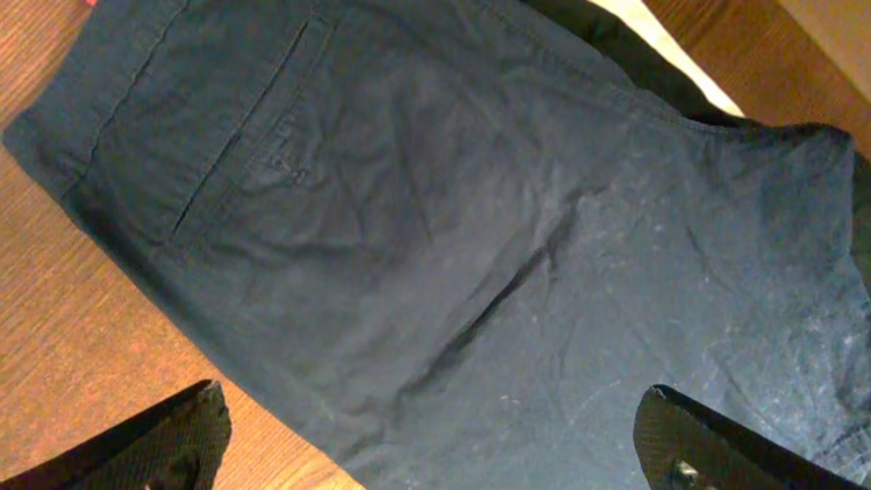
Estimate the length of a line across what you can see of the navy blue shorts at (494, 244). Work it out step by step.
Actual size ≈ 46.1 cm
Edge pixels: (100, 244), (849, 244)
Apparent size = 849 - 100 = 749 px
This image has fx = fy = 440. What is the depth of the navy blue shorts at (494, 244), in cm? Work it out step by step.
Distance = focal length * actual size / apparent size = 440 * 46.1 / 749 = 27.1 cm
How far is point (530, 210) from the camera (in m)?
0.258
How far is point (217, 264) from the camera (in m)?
0.249
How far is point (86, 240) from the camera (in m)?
0.253
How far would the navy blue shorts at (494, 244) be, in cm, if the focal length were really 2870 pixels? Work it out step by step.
Distance = focal length * actual size / apparent size = 2870 * 46.1 / 749 = 176.6 cm
